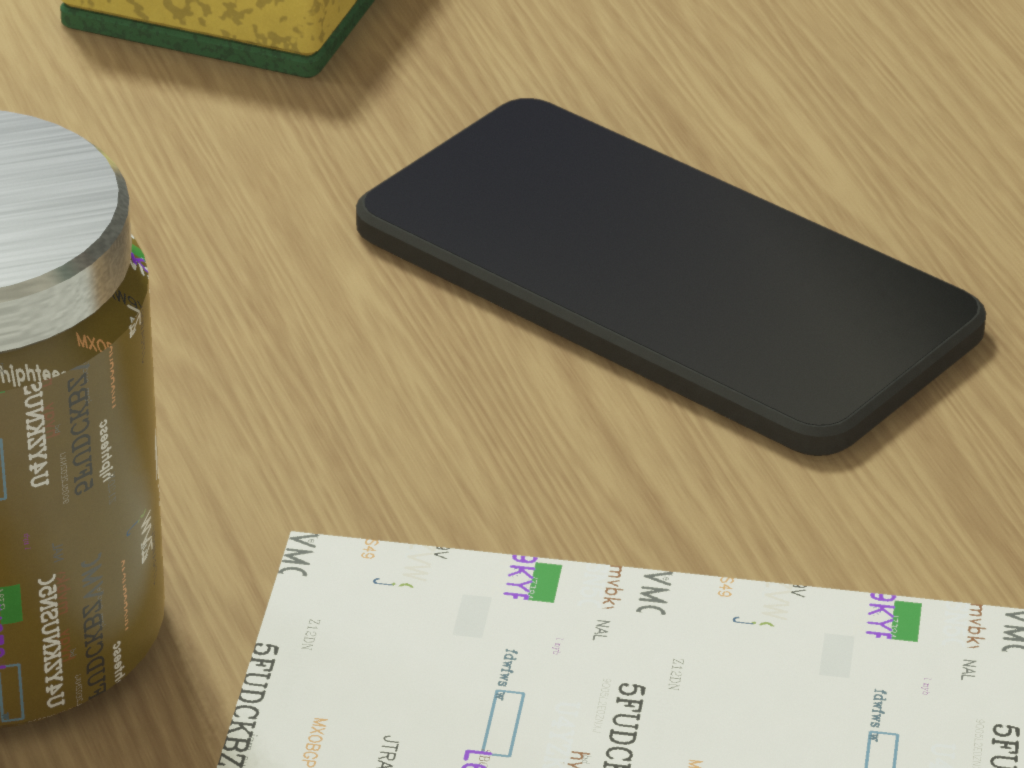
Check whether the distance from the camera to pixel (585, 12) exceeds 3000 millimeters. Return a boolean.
false
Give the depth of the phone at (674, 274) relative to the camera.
921 millimeters or so.
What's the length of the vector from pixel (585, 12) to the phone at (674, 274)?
Roughly 130 millimeters.
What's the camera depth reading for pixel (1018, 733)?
About 807 millimeters from the camera.
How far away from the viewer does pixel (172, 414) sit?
Roughly 889 millimeters from the viewpoint.
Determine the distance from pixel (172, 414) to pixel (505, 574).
roughly 92 millimeters
